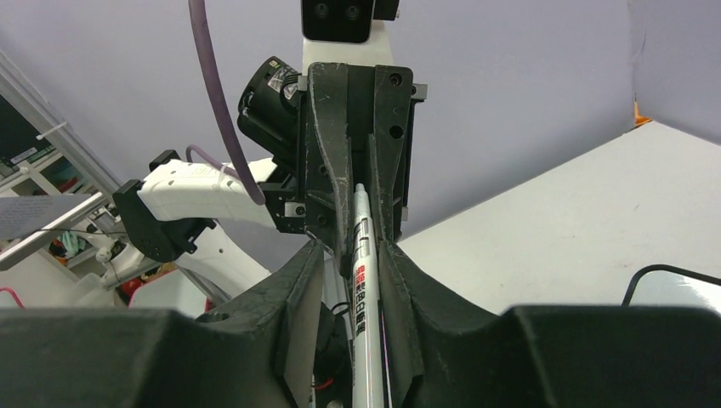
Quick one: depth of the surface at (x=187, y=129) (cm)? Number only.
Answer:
69
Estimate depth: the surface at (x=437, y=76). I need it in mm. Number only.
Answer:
715
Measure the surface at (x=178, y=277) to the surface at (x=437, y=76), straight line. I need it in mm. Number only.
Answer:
867
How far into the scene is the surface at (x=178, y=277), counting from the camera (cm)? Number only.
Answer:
104
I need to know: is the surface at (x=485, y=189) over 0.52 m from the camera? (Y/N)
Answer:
Y
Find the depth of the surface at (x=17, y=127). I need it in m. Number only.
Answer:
0.65
